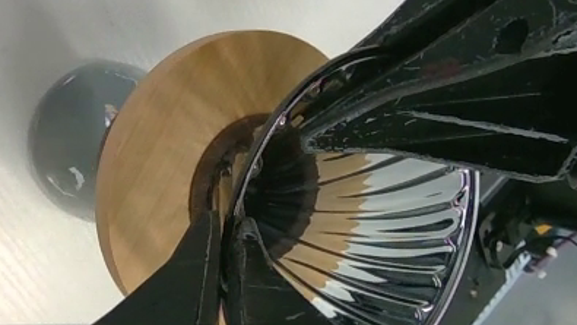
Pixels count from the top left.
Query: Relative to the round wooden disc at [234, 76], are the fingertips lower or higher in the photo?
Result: lower
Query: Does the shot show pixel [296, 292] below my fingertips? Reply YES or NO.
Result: YES
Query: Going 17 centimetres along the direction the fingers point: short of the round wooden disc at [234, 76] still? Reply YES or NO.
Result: NO
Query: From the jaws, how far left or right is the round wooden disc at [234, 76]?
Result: right by 0.4 centimetres
